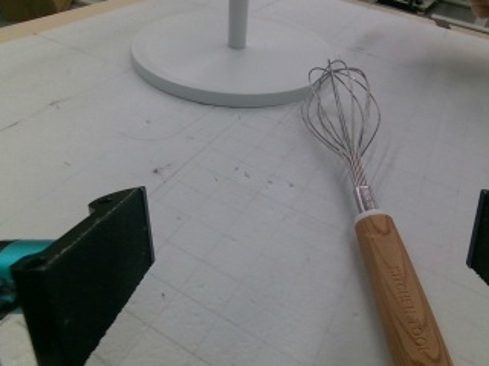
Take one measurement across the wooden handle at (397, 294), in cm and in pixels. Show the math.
True size ~ 2.3 cm
Opposite edges: (377, 302), (421, 285)
Apparent size = sqrt((421 - 377)**2 + (302 - 285)**2) = 47 px
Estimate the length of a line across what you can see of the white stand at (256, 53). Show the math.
True size ~ 20.5 cm
Opposite edges: (132, 53), (330, 53)
Apparent size = 330 - 132 = 198 px
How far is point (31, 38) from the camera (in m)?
0.338
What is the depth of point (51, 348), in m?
0.058
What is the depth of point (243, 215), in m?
0.199
